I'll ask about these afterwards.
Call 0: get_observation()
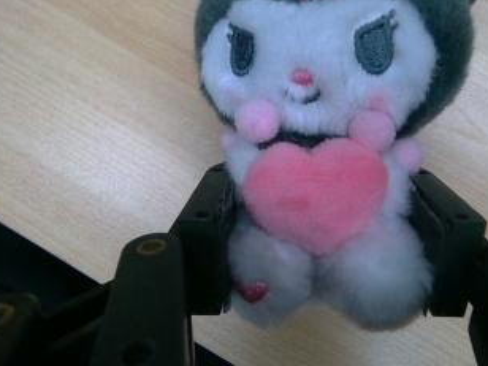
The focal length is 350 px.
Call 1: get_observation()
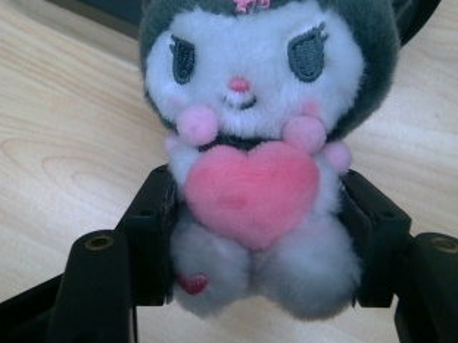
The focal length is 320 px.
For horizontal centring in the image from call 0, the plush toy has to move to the left.
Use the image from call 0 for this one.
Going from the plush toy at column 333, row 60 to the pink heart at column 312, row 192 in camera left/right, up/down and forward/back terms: 0.4 cm left, 2.5 cm down and 0.0 cm forward.
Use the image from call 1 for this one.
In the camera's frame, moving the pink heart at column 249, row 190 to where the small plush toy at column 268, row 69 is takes 0.4 cm right, 2.5 cm up and 0.0 cm back.
